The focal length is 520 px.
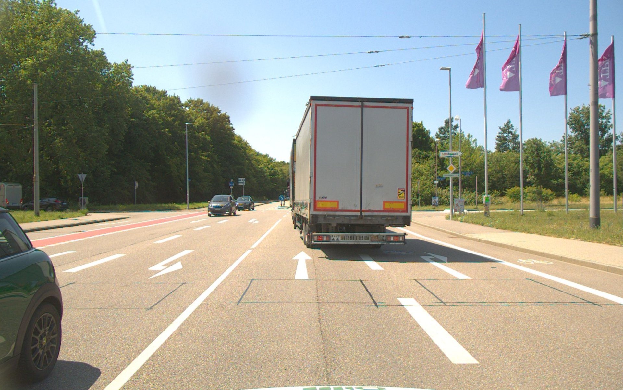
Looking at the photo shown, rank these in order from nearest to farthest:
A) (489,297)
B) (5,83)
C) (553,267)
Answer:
1. (489,297)
2. (553,267)
3. (5,83)

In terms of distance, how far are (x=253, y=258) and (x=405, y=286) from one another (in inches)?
185

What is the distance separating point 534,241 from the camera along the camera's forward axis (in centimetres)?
1650

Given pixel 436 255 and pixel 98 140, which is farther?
pixel 98 140

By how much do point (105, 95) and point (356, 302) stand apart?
60573 millimetres

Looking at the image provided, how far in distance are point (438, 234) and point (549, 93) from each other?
2062cm

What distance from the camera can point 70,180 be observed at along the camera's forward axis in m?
57.7

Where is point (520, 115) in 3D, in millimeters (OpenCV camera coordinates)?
(13562, -4838, 34908)

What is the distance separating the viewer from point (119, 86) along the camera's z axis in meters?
62.4

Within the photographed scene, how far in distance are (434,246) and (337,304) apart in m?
9.47

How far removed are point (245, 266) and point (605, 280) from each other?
22.8ft

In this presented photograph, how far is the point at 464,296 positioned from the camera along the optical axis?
8017mm

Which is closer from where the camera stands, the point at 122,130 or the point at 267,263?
the point at 267,263

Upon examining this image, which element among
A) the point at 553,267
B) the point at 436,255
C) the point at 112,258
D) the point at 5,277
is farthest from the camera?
the point at 436,255

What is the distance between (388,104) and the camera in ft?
40.5

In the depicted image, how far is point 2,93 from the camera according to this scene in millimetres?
57166

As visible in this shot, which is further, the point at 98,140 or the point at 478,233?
the point at 98,140

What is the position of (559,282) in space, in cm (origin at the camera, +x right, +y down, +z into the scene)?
(428, 151, 922)

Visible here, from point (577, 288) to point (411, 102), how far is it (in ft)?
18.6

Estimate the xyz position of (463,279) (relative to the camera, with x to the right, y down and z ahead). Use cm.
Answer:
(263, 150, 937)

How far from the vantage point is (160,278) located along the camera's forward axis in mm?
9330

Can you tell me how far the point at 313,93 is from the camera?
40.1ft

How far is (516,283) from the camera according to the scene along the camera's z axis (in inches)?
354
